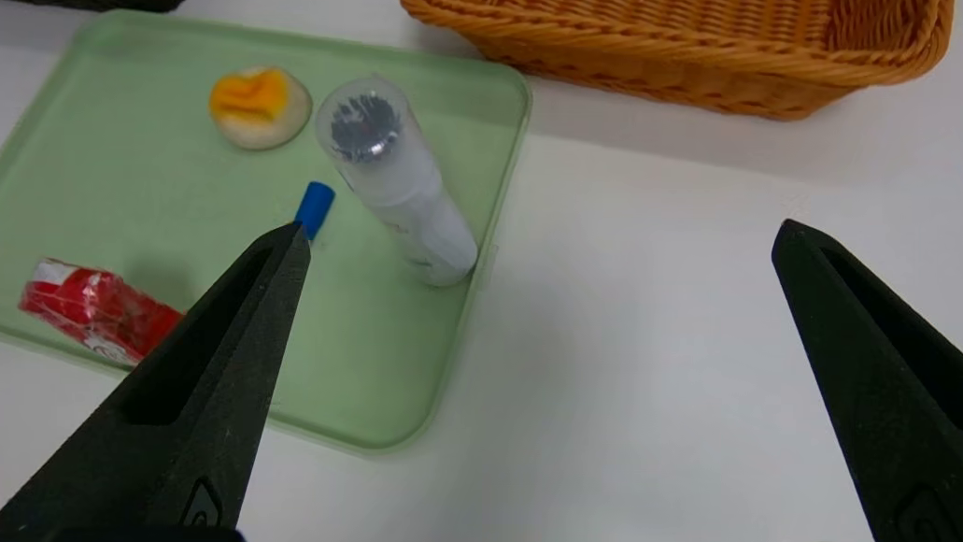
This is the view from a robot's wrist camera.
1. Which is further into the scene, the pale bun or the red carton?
The pale bun.
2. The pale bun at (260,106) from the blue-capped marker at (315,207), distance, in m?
0.08 m.
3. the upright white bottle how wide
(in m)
0.04 m.
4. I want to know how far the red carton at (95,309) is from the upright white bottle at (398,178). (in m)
0.17 m.
